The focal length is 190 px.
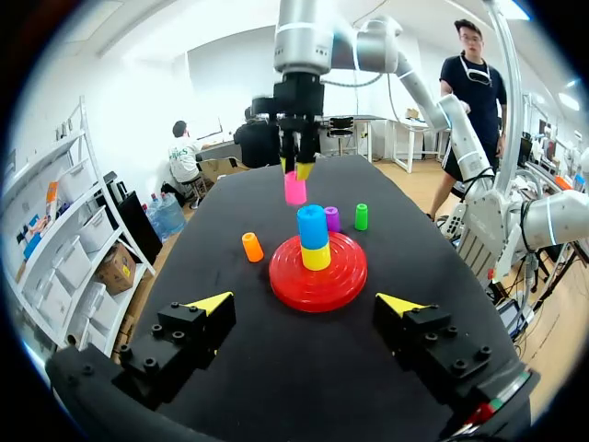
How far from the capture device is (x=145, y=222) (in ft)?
4.592

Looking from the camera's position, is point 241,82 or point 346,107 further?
point 346,107

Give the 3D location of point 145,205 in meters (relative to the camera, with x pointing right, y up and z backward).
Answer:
(-1.661, 0.205, -1.539)

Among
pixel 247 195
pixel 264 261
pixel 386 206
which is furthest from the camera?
pixel 247 195

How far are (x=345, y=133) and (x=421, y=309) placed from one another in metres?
2.695

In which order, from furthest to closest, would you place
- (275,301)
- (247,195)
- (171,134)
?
(171,134) > (247,195) > (275,301)

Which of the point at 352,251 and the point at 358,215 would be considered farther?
the point at 358,215

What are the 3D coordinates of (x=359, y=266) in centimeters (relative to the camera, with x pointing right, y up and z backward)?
(9.1, -6.7, -30.1)

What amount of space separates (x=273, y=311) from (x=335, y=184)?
456 mm

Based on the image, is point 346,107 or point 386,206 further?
point 346,107

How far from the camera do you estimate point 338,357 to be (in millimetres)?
205

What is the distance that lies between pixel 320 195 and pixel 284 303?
0.359 meters

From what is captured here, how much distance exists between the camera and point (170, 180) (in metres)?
2.208

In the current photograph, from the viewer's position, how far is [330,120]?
2281 millimetres

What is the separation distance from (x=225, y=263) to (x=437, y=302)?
0.405 metres

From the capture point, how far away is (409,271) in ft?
0.985

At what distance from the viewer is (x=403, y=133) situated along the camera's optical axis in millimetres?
2689

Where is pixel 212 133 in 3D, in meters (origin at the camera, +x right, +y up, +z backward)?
(-1.565, 1.579, -2.788)

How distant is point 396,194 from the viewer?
20.61 inches

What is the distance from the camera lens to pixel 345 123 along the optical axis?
235.0cm

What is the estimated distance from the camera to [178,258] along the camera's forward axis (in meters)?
0.405

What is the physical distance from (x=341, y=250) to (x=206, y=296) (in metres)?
0.262

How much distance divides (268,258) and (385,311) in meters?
0.304
